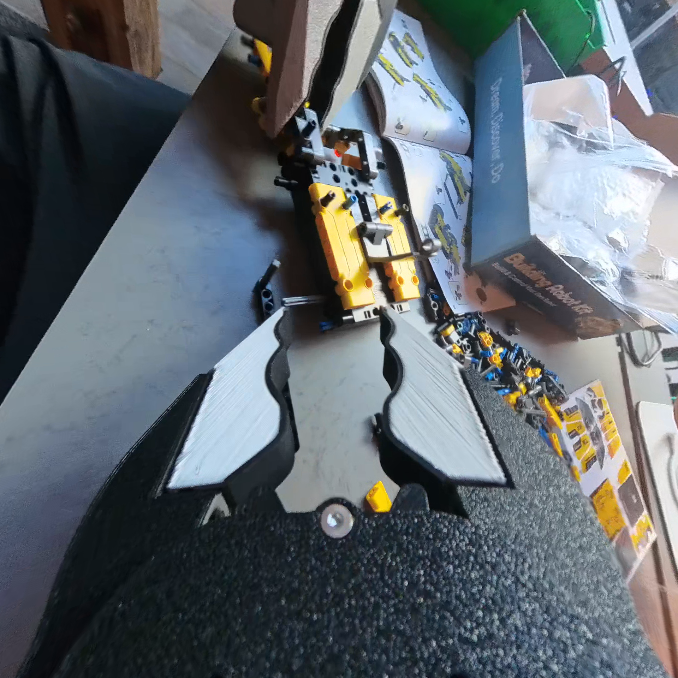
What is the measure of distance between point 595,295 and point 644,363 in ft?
0.951

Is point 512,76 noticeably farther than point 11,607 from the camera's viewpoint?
Yes

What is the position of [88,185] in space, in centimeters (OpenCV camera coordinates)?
(-18.5, -11.3, 20.9)

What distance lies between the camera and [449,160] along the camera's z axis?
0.295 meters

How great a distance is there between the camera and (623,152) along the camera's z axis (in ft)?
0.882

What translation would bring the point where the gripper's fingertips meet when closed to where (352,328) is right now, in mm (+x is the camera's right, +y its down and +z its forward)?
(10, 7, 50)

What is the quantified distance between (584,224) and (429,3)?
13.54 inches

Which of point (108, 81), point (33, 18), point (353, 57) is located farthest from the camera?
point (33, 18)

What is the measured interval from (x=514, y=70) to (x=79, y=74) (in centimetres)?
40.5

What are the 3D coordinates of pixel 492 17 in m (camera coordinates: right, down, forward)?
(0.196, -0.410, 0.363)

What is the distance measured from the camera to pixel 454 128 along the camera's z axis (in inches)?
12.05

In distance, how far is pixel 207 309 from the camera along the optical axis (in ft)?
0.520

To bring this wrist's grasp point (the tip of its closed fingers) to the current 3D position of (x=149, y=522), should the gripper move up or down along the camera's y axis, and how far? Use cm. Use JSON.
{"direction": "down", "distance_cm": 4.9}

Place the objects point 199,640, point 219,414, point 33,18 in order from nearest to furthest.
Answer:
point 199,640 < point 219,414 < point 33,18

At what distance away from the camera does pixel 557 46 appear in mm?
371

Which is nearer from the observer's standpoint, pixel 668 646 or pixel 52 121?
pixel 52 121

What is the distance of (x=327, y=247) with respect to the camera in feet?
0.529

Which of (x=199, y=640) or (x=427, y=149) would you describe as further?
(x=427, y=149)

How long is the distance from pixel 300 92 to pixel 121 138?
174mm

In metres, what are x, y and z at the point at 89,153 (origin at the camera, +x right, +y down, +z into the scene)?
(-0.187, -0.139, 0.213)

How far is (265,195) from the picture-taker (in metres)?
0.193

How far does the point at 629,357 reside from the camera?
1.415 feet

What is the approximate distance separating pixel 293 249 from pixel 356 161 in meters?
0.079

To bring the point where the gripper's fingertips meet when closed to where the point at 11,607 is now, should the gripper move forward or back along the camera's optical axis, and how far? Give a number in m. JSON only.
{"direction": "back", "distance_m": 0.051}

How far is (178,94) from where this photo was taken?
281 millimetres

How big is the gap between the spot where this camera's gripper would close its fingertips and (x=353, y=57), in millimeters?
160

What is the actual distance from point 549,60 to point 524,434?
514mm
